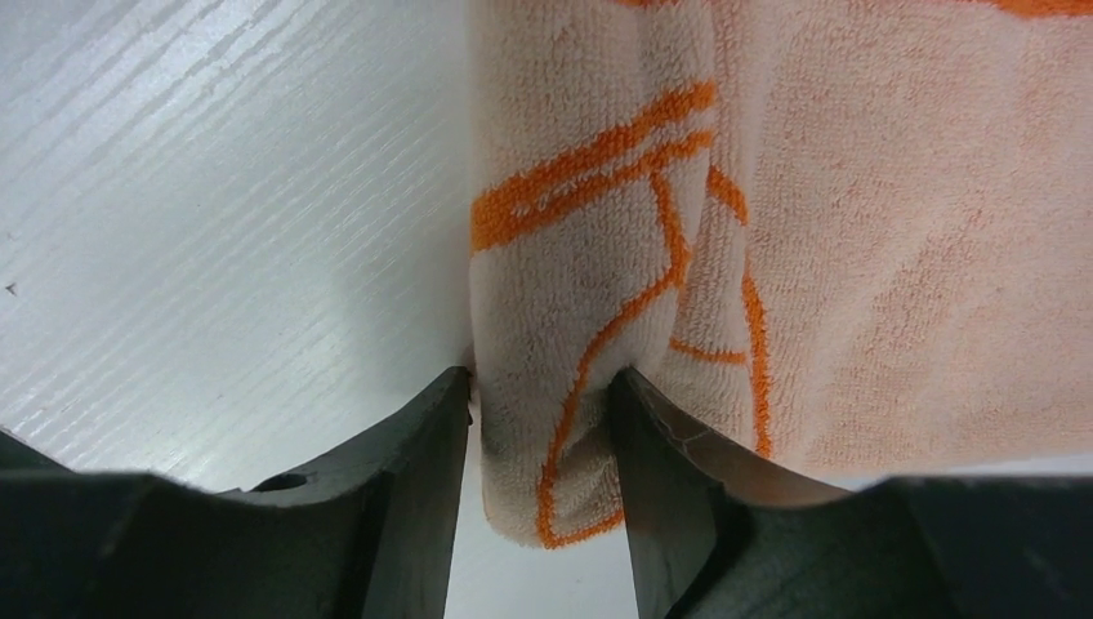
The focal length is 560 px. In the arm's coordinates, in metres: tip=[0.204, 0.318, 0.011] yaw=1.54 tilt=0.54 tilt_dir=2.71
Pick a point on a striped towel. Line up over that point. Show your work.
Striped towel: at (784, 206)
Where the gripper would land: (537, 374)
Gap right in the image ≈ 0.068 m
Gap up in the image ≈ 0.041 m
Image right, in the arm's axes = (cos(yaw), sin(yaw)) = (cos(1.54), sin(1.54)) = (0.031, 1.000)
Image up, in the arm's axes = (-sin(yaw), cos(yaw)) = (-1.000, 0.031)
Move = gap right × image right + gap up × image up = 0.068 × (0.031, 1.000) + 0.041 × (-1.000, 0.031) = (-0.039, 0.069) m
Target = tip + move = (0.204, 0.318) + (-0.039, 0.069) = (0.165, 0.387) m
Length of the move = √((-0.039)² + 0.069²) = 0.079 m
Already lined up (within 0.02 m)? 0.079 ≥ 0.02, so no
